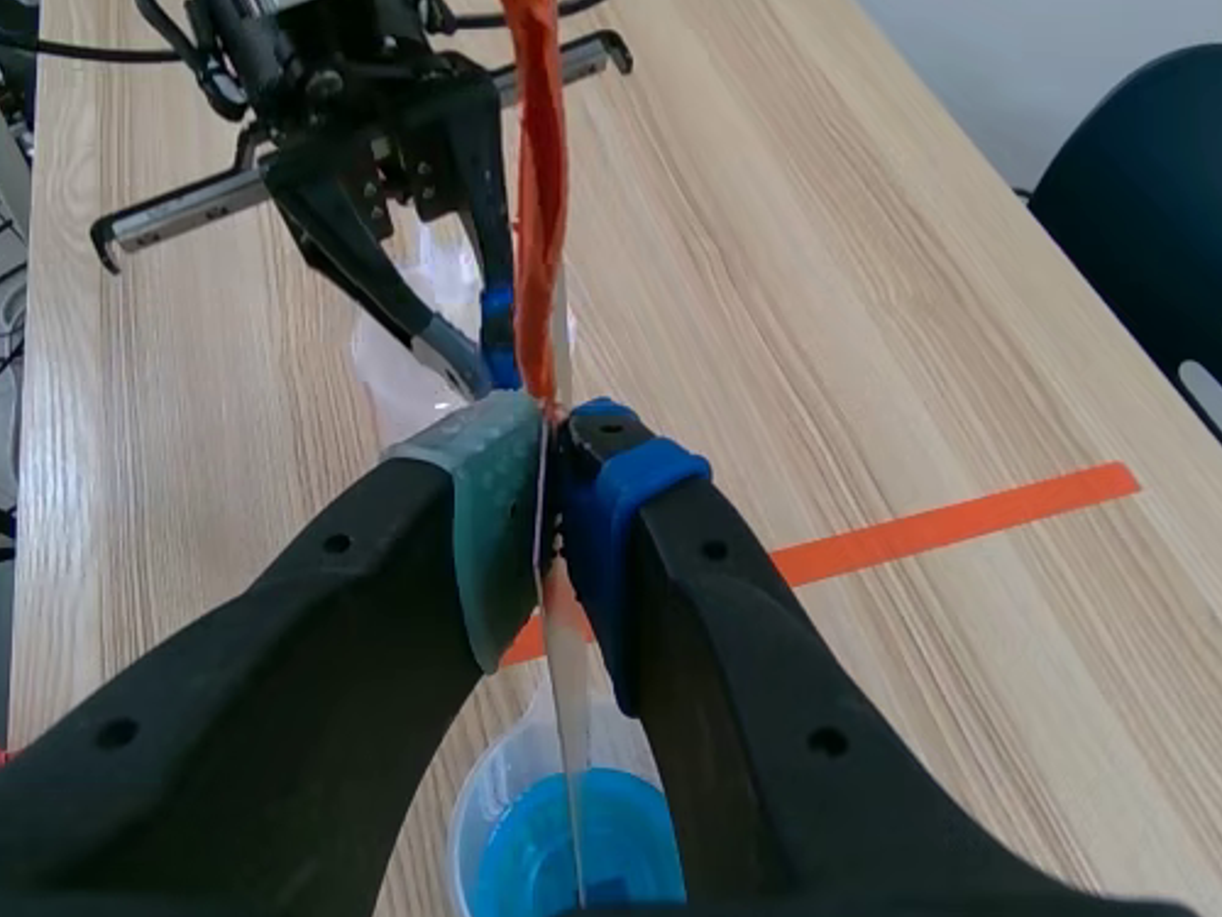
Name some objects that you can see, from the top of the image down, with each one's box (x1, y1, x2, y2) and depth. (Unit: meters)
- clear plastic bag: [352, 225, 481, 450]; 0.404 m
- orange tape: [501, 462, 1141, 665]; 0.466 m

